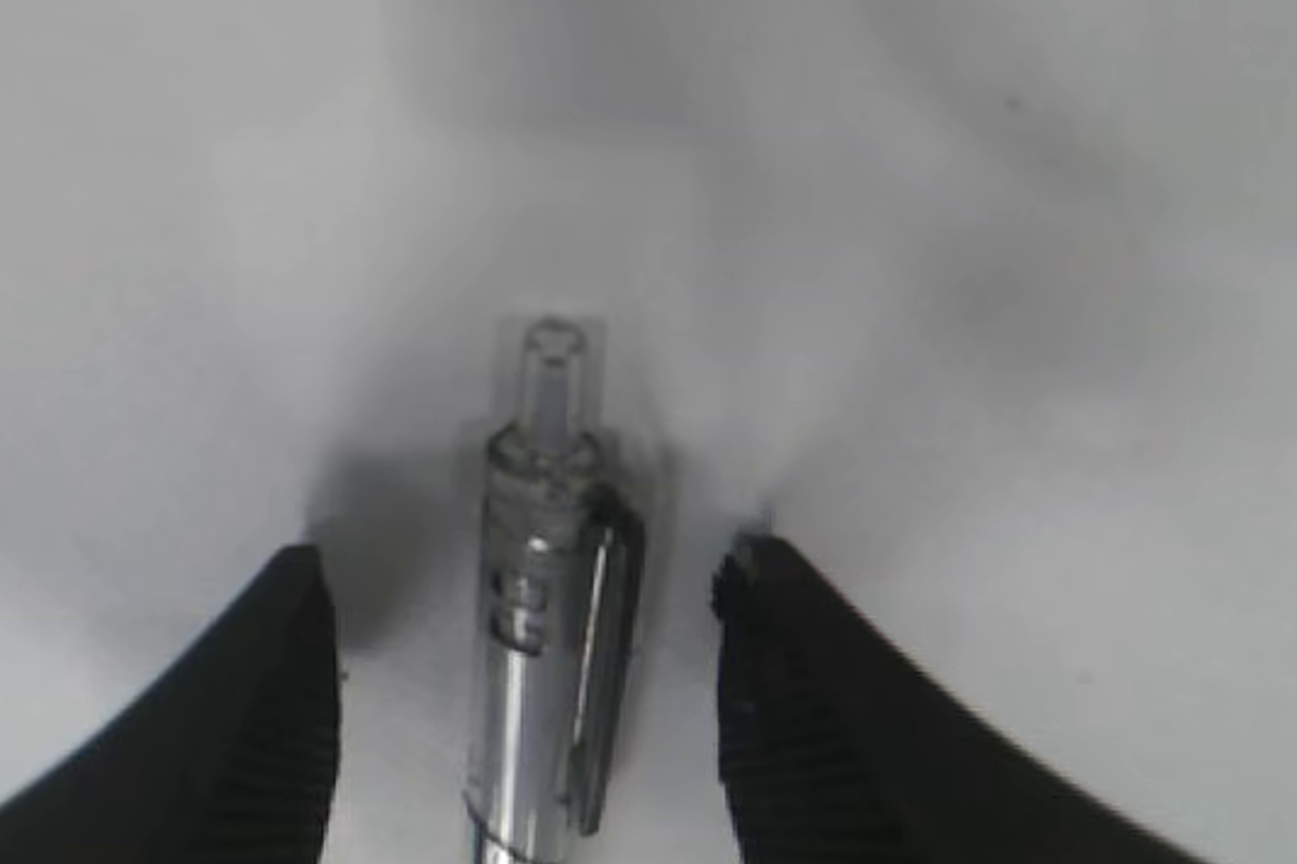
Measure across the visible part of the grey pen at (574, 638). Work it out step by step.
Physical size ~ 1.5 cm
Edges: (475, 633), (630, 642)
Size in the image = sqrt((630 - 475)**2 + (642 - 633)**2) = 155 px
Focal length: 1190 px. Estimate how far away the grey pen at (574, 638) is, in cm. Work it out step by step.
Depth = focal length * physical size / size in the image = 1190 * 1.5 / 155 = 11.5 cm
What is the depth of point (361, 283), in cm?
10.9
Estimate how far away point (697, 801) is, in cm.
13.4
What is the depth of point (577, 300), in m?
0.11
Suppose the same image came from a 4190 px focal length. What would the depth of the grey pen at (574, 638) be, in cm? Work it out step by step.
Depth = focal length * physical size / size in the image = 4190 * 1.5 / 155 = 40.5 cm
